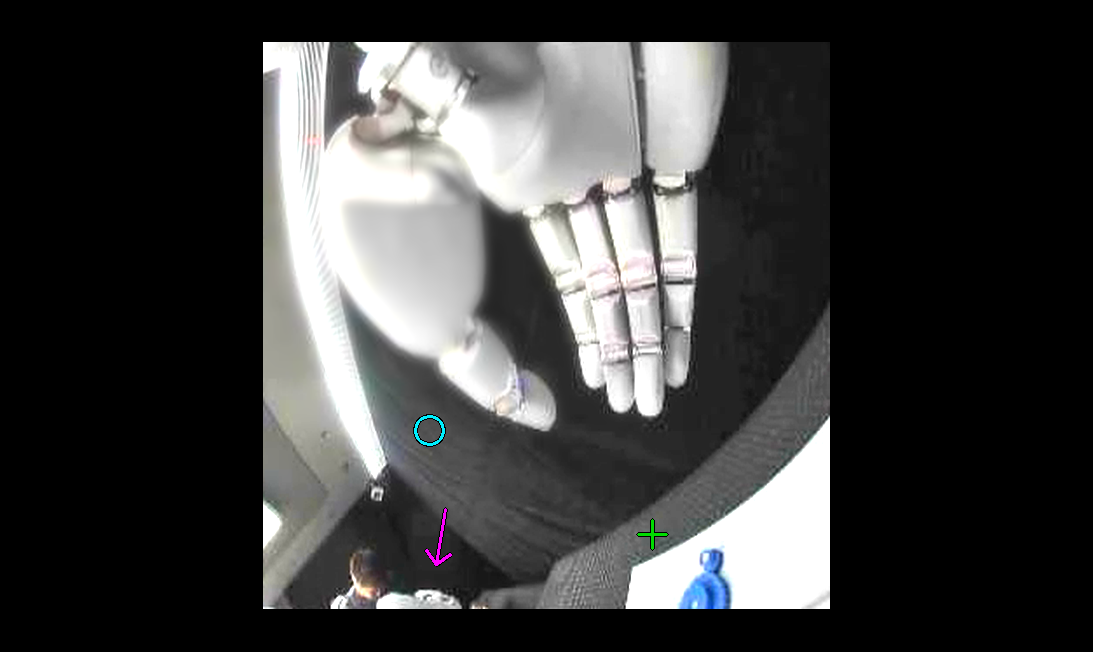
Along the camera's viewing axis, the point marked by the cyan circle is 4 ft out.
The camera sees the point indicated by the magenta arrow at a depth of 6 ft.
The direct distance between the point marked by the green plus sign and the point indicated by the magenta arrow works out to 8 ft.
